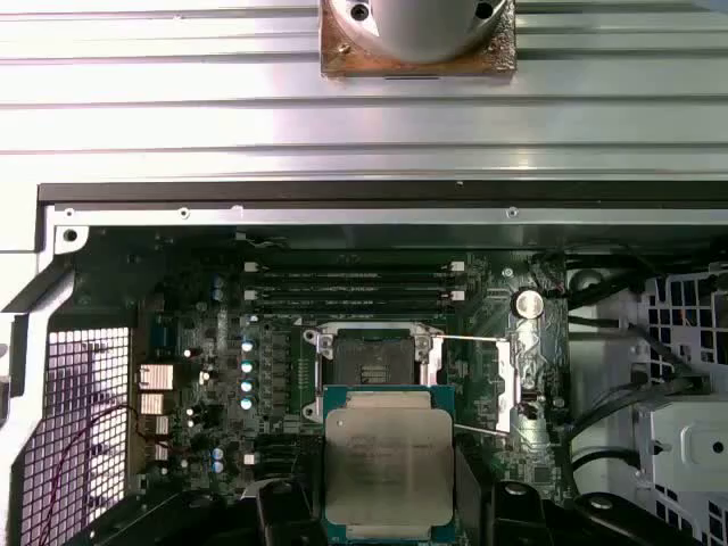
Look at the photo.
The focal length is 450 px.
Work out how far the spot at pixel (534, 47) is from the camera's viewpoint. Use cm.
36.4 centimeters
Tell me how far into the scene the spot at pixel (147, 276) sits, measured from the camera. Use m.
0.277 meters
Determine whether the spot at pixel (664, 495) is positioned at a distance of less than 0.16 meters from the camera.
no
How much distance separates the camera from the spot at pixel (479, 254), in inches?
13.2 inches
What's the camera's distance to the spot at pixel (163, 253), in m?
0.290 meters
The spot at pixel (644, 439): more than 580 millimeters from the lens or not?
no
